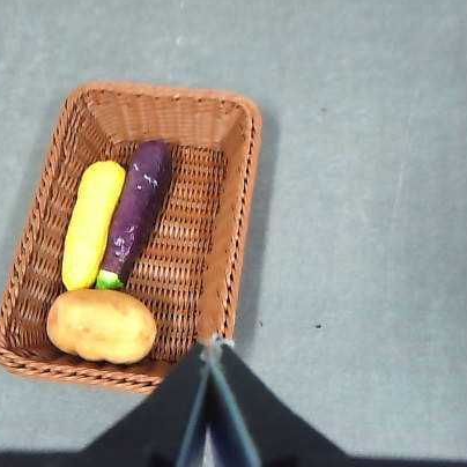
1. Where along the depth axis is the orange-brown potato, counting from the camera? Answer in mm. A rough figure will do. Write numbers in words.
Four hundred twenty-two millimetres.
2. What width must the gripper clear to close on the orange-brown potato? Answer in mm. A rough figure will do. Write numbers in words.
Fifty-nine millimetres.
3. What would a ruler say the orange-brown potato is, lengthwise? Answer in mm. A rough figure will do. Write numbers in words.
Ninety-two millimetres.
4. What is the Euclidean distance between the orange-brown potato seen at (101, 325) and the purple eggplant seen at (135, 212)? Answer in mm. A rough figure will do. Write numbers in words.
One hundred fifteen millimetres.
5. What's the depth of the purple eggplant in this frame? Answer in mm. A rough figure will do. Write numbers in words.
Four hundred eighty-one millimetres.
